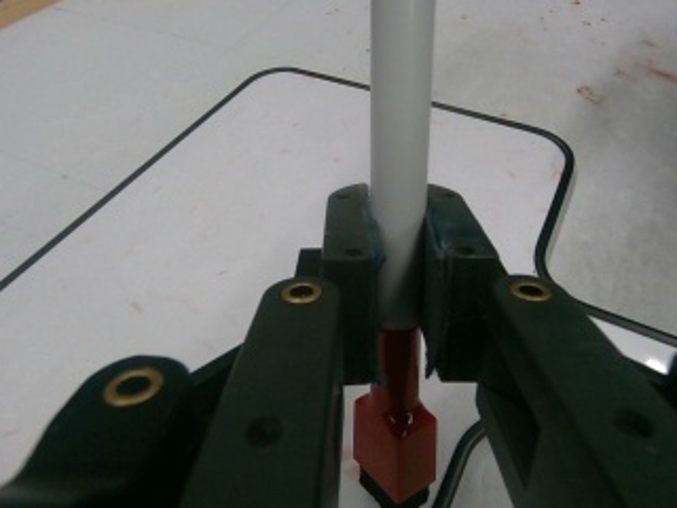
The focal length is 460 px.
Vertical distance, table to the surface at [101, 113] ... 0 mm
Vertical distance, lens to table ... 123 mm
